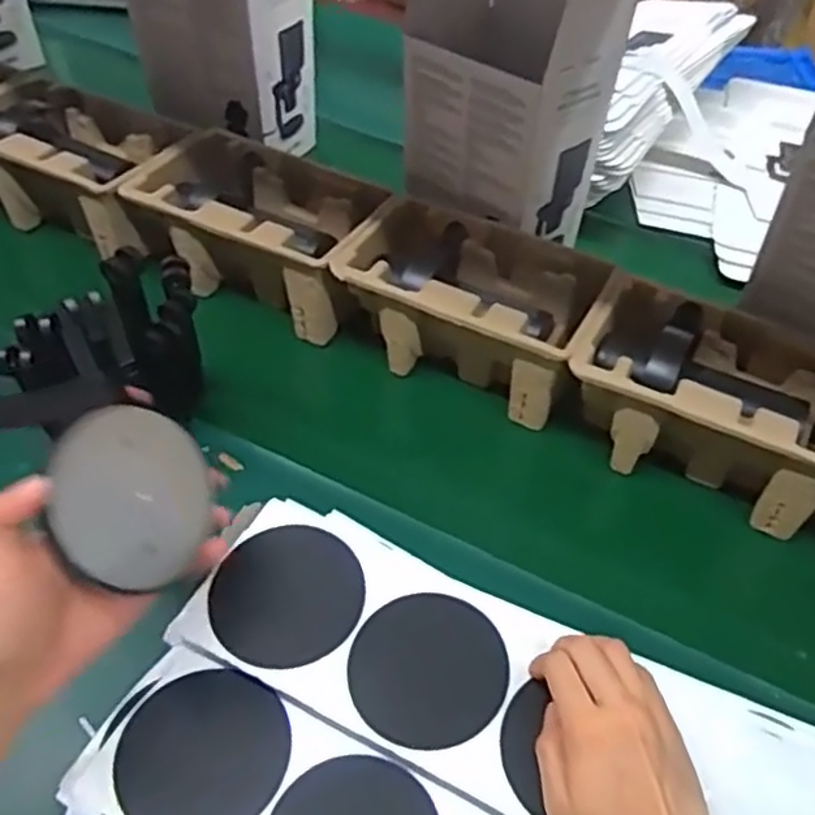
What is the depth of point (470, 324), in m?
0.657
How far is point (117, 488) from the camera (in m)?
0.403
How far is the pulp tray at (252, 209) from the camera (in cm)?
77.1
